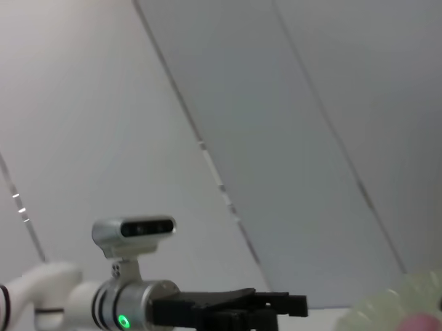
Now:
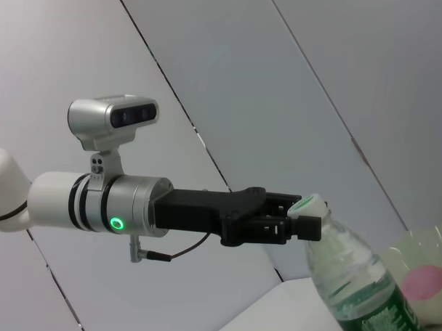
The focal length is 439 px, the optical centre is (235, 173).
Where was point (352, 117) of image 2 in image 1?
[358, 162]
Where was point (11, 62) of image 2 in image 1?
[36, 82]
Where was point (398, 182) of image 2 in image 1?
[399, 228]
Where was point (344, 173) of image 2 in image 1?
[348, 214]
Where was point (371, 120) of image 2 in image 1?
[376, 167]
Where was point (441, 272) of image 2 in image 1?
[435, 323]
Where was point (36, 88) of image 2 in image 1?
[58, 109]
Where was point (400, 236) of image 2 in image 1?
[399, 280]
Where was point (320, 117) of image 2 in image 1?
[328, 159]
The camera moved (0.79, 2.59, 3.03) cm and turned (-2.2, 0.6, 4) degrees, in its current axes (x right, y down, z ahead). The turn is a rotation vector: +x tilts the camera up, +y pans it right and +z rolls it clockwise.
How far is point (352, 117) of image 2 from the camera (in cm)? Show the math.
In image 1: (358, 162)
Lens distortion: small
Without the rotation = (358, 162) rotated by (2.2, -0.6, -4) degrees = (352, 137)
Shift in y = 137 - 117 = 20 px
Pixels from centre = 137 - 173 = -36 px
Depth = (focal length * move down - pixels from centre * move ahead) / shift = (439 * 2.59 - (-36) * 3.03) / 20 = (1137.01 - (-109.08)) / 20 = 1246.09 / 20 = 62.3 cm
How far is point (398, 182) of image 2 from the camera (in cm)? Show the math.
In image 1: (399, 228)
Lens distortion: small
Without the rotation = (399, 228) rotated by (2.2, -0.6, -4) degrees = (396, 199)
Shift in y = 199 - 182 = 17 px
Pixels from centre = 199 - 173 = 26 px
Depth = (focal length * move down - pixels from centre * move ahead) / shift = (439 * 2.59 - 26 * 3.03) / 17 = (1137.01 - 78.78) / 17 = 1058.23 / 17 = 62.2 cm
